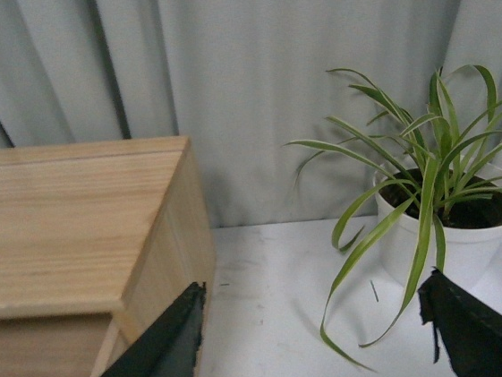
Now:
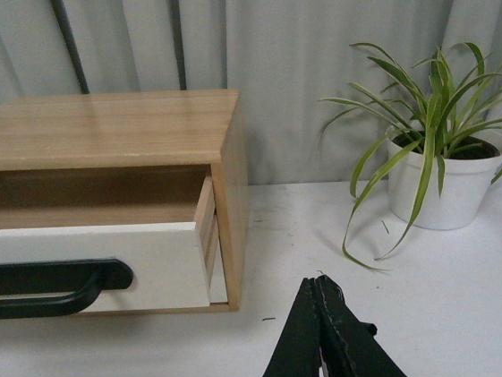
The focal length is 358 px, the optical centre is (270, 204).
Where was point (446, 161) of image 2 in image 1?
[446, 230]
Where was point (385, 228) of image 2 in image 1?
[374, 294]
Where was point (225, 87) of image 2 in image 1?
[174, 129]
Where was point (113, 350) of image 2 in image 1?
out of view
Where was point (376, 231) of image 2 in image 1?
[363, 298]
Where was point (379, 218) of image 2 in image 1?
[368, 278]
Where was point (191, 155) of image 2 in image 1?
[80, 304]
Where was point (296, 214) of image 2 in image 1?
[270, 273]
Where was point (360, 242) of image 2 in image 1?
[343, 317]
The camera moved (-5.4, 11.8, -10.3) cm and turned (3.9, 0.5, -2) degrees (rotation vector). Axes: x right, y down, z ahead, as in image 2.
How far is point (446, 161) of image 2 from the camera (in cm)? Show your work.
Match in image 1: (446, 230)
Lens distortion: small
Corrected for the turn = (446, 230) rotated by (-3.9, -0.5, 2) degrees = (442, 261)
Disparity in y = 261 - 161 = 100 px
Pixels from centre = 261 - 204 = 57 px
Depth = (focal length * move down - pixels from centre * move ahead) / disparity = (358 * 11.8 - 57 * (-10.3)) / 100 = (4224.4 - (-587.1)) / 100 = 4811.5 / 100 = 48.1 cm
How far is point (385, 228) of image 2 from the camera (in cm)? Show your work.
Match in image 1: (374, 294)
Lens distortion: small
Corrected for the turn = (374, 294) rotated by (-3.9, -0.5, 2) degrees = (369, 324)
Disparity in y = 324 - 228 = 96 px
Pixels from centre = 324 - 204 = 120 px
Depth = (focal length * move down - pixels from centre * move ahead) / disparity = (358 * 11.8 - 120 * (-10.3)) / 96 = (4224.4 - (-1236)) / 96 = 5460.4 / 96 = 56.9 cm
